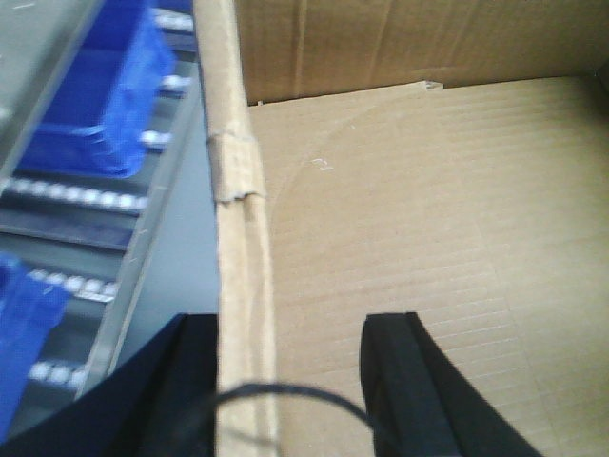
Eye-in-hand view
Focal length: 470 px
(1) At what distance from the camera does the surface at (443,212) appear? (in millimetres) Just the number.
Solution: 312
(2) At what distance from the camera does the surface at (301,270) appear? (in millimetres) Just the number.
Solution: 289
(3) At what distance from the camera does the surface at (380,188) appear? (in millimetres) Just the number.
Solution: 318
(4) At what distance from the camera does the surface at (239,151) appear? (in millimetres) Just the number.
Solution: 104
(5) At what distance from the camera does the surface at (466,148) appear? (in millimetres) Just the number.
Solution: 334
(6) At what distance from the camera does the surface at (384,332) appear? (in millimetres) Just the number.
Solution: 95
